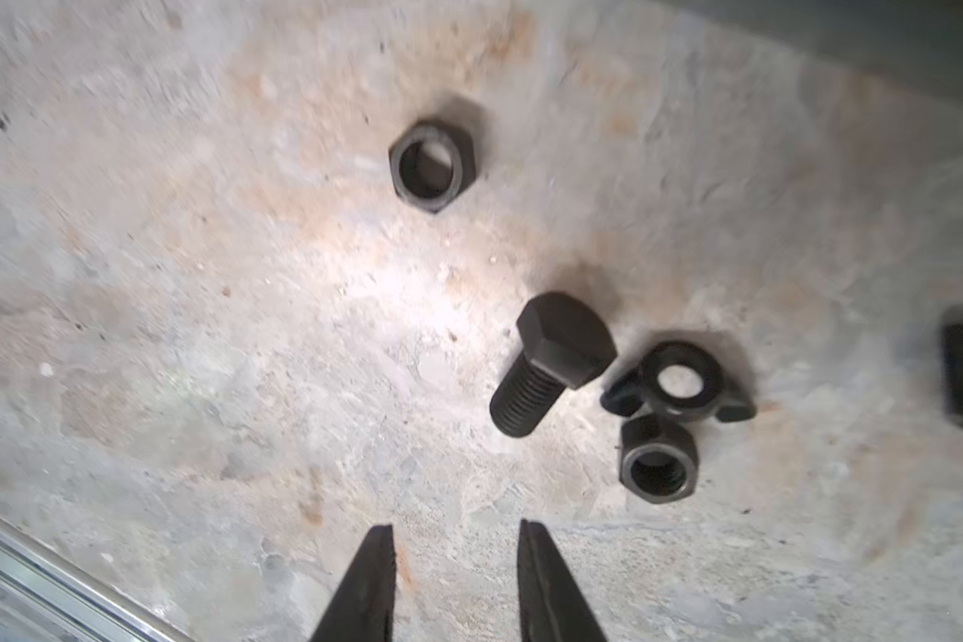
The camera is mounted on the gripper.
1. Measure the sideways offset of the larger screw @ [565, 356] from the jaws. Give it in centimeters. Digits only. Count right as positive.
2.8
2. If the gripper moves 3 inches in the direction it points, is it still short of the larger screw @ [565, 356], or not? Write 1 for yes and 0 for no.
0
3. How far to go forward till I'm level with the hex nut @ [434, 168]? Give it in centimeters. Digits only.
6.7
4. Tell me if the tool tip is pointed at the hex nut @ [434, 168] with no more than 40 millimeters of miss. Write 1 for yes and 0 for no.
0
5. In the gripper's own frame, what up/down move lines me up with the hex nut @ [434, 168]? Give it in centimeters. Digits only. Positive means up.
5.5
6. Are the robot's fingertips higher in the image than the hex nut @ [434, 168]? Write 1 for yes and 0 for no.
0
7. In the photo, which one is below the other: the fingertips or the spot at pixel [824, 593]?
the spot at pixel [824, 593]
